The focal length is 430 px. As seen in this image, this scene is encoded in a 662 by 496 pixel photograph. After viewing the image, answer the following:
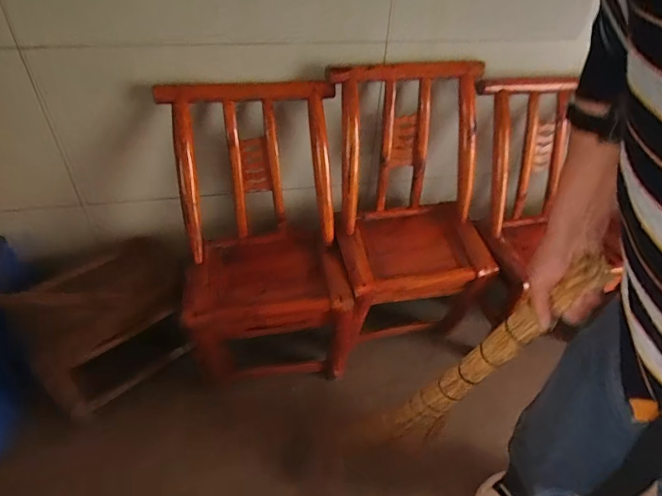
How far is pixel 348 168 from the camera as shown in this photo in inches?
43.71

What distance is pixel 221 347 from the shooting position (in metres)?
1.36

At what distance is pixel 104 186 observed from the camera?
127.7 cm

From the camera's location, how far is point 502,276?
129.4cm

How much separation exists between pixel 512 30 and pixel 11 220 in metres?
1.58

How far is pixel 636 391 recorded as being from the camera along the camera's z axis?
37.4cm

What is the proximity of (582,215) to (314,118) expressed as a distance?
79.0cm

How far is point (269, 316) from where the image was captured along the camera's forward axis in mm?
1071

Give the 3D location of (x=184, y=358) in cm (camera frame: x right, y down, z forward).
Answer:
(-45.1, 34.0, 134.3)

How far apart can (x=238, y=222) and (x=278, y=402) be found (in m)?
0.55

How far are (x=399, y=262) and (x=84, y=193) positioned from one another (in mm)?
893

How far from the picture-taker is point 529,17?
1.45 m

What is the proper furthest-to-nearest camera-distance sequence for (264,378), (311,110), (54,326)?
(264,378) > (311,110) > (54,326)

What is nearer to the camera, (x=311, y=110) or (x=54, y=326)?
(x=54, y=326)

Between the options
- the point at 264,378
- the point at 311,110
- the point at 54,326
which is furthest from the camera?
the point at 264,378

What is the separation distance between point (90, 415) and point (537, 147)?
4.759ft

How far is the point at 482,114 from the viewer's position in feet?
4.20

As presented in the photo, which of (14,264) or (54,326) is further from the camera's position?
(14,264)

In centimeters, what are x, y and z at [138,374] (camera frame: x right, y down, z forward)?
(-55.6, 36.7, 125.9)

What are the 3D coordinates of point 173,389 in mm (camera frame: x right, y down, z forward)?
(-459, 413, 1271)

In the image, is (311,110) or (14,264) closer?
(311,110)

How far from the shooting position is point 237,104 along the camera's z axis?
109.7 centimetres

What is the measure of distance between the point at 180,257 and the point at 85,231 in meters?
0.28
